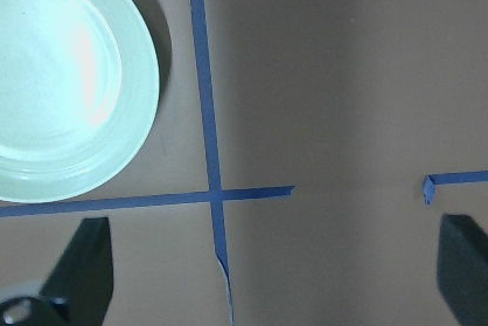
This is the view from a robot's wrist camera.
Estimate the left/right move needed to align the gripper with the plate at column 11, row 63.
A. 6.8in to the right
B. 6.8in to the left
B.
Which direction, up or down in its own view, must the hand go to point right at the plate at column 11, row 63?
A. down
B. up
B.
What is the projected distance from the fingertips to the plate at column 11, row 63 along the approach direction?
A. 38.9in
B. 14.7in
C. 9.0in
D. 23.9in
C.
